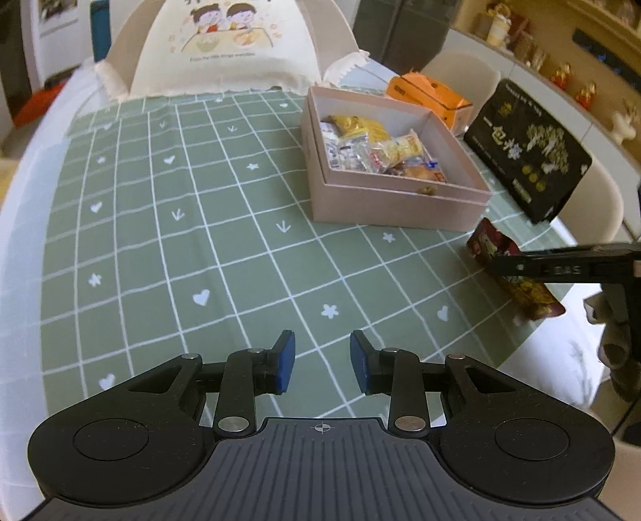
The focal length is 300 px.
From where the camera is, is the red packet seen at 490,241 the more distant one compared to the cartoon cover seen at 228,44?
No
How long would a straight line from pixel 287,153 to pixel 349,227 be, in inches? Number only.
5.4
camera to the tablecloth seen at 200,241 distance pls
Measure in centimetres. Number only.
26.8
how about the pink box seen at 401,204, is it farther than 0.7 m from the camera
No
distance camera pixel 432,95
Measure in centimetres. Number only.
45.7
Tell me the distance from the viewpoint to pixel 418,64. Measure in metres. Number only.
1.334
